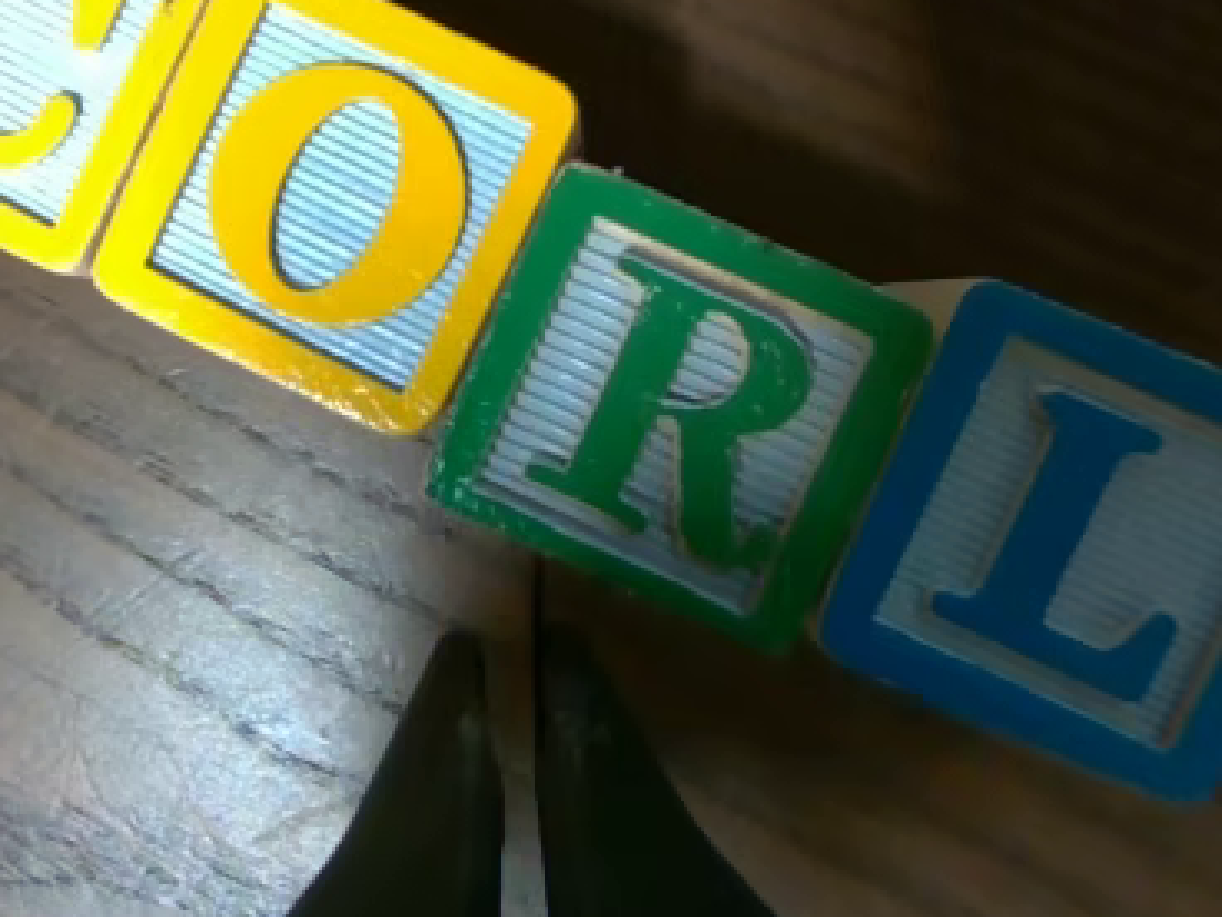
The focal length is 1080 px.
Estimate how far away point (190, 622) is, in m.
0.112
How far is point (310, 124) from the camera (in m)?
0.081
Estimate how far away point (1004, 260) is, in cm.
10.4
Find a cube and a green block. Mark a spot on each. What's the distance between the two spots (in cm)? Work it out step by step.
Cube: at (1114, 490), depth ≈ 7.5 cm
Green block: at (692, 370), depth ≈ 7.8 cm
Difference in the image plane ≈ 3.0 cm
Depth difference = 7.8 − 7.5 = 0.3 cm
Total distance = √(difference in the image plane² + depth difference²) = √(3.0² + 0.3²) = 3.0 cm
